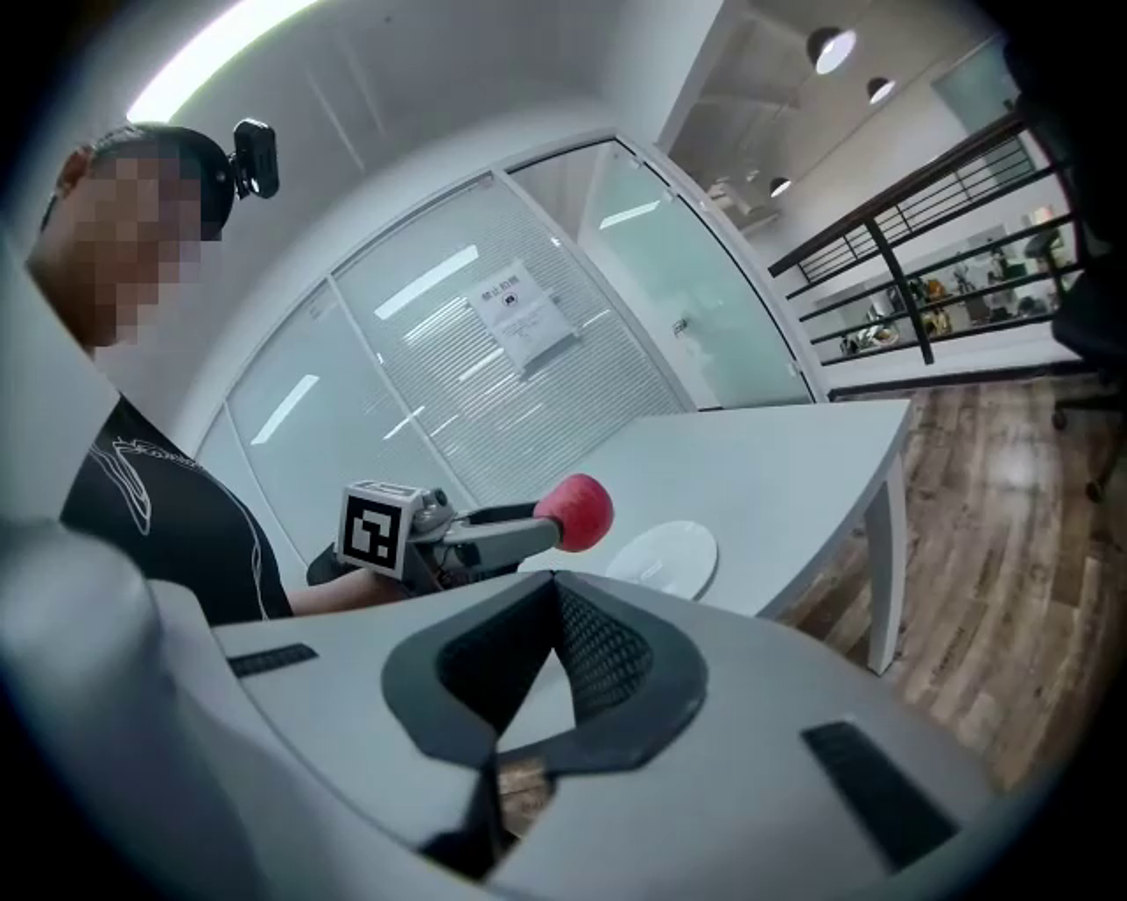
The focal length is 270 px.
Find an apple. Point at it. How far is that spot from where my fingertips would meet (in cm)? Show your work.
Where the fingertips would meet: pixel (545, 570), depth ~ 10.7 cm
Apple: pixel (574, 511), depth ~ 22.4 cm
Forward = object depth - fingertip depth = 22.4 - 10.7 = 11.7 cm
Right of the fingertips ~ 1.8 cm
Down from the fingertips ~ 0.4 cm
Total distance = sqrt(forward**2 + right**2 + down**2) = sqrt(11.7**2 + 1.8**2 + 0.4**2) = 11.8 cm
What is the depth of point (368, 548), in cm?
18.1
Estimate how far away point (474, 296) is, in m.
1.147
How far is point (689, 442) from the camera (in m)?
0.573
